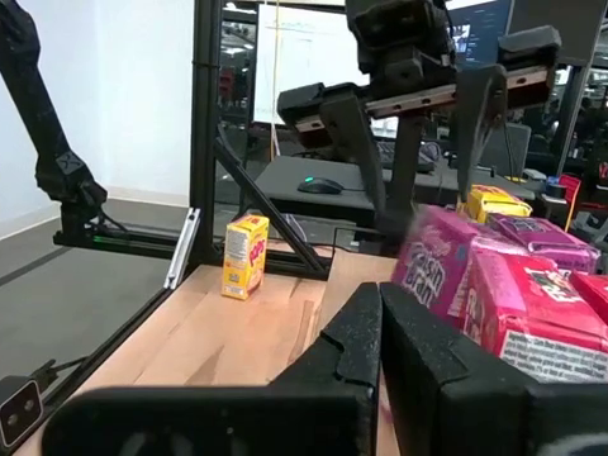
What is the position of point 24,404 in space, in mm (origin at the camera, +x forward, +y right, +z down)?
(395, -252, 160)

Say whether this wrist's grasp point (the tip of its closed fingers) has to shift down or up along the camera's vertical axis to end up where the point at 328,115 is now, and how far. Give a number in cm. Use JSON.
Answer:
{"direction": "up", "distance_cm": 9.4}

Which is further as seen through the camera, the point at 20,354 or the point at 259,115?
the point at 259,115

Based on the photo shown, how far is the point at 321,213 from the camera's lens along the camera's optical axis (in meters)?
1.118

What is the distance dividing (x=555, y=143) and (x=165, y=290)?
3.659 metres

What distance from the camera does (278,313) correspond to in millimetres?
657

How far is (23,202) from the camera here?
10.531ft

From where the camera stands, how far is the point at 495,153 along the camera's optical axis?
3147mm

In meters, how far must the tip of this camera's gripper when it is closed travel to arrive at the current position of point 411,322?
0.030

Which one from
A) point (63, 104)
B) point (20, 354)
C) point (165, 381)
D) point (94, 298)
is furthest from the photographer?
point (63, 104)

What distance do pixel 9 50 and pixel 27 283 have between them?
7.504 feet

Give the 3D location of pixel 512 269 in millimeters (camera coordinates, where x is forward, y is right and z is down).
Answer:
(179, 95, 19)

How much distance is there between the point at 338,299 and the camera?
39.8cm

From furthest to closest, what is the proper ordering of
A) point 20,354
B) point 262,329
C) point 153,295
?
point 20,354 > point 153,295 > point 262,329

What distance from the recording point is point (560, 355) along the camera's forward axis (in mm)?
136

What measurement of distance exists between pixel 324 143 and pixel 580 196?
7.777 ft

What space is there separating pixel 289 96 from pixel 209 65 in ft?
1.517

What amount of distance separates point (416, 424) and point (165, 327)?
580 millimetres

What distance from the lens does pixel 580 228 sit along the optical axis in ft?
10.353

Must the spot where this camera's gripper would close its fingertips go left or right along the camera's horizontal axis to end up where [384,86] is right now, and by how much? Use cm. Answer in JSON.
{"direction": "right", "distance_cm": 3.4}

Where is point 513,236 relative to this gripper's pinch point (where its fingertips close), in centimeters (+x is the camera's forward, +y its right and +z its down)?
(13.1, 10.6, -1.4)

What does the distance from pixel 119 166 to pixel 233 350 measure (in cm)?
358.2

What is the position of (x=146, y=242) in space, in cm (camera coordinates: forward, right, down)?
(84.5, -31.0, 2.9)

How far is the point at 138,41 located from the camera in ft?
11.059

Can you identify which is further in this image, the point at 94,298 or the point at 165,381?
the point at 94,298

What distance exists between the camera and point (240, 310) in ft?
2.143

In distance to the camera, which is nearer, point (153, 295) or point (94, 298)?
point (153, 295)
